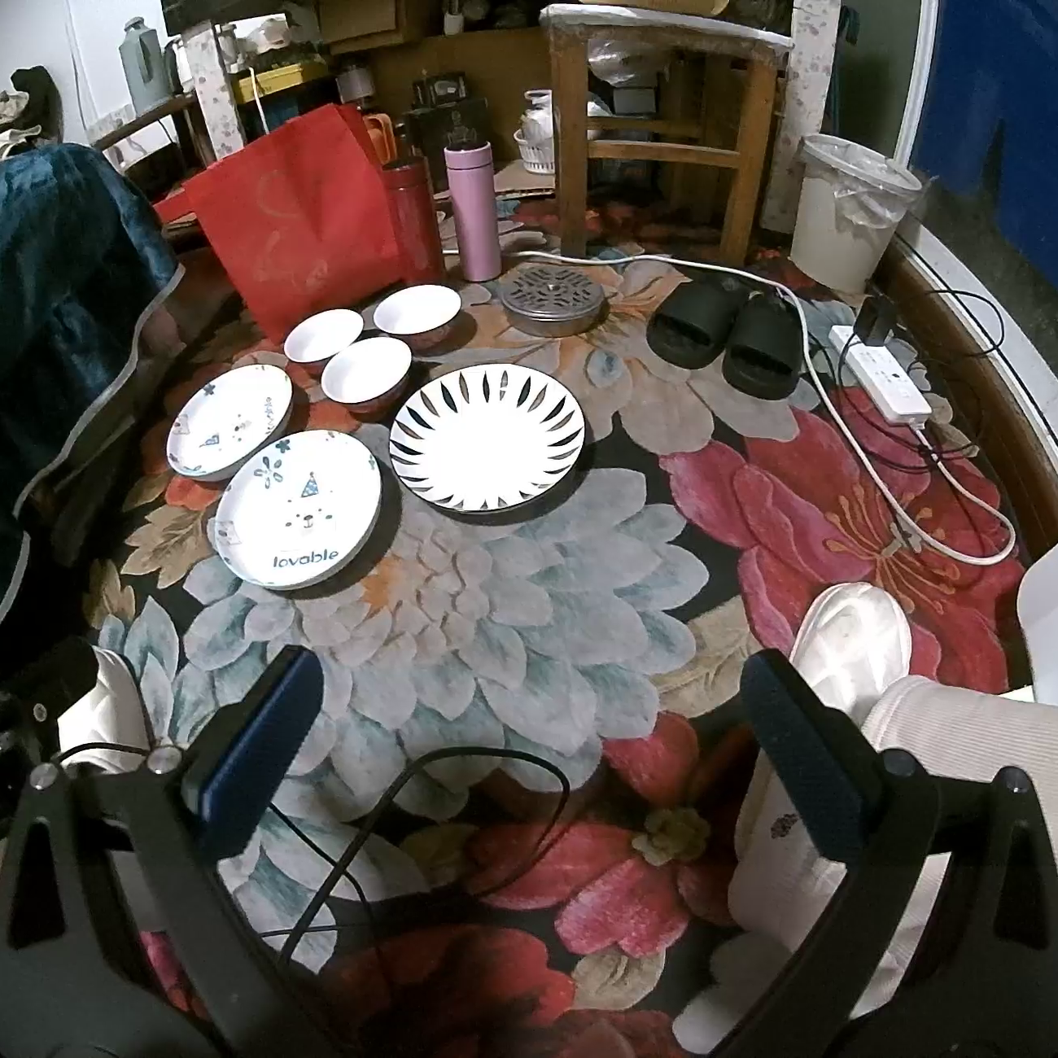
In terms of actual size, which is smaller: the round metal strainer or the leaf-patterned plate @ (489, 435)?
The round metal strainer

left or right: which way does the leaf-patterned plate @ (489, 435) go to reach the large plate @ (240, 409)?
Left

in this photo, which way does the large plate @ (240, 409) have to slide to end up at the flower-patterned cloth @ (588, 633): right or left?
Right

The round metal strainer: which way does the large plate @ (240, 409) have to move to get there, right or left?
Right

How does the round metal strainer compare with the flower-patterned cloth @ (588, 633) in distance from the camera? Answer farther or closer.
Farther

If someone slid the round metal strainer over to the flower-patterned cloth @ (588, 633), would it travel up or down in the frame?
Down

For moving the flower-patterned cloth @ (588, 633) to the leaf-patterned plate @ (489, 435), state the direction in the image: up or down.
Up

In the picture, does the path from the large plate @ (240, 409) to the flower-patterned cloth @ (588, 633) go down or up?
Down

